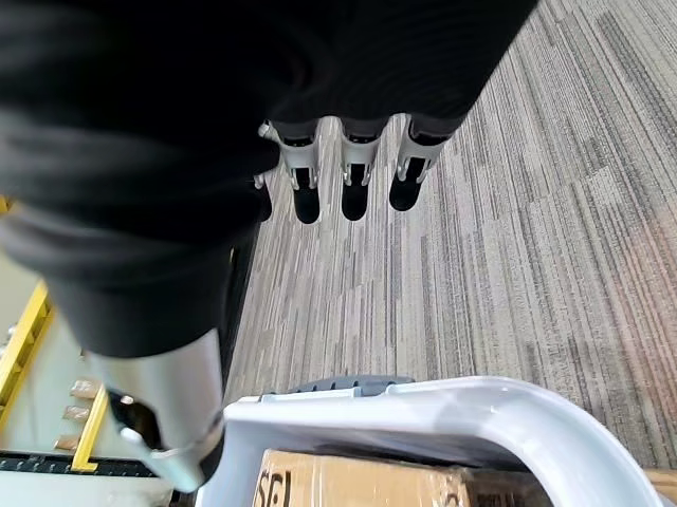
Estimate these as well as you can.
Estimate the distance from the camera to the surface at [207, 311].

6.7 centimetres

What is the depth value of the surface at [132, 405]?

7.2 centimetres

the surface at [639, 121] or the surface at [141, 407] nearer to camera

the surface at [141, 407]

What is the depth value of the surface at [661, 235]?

43.5 centimetres

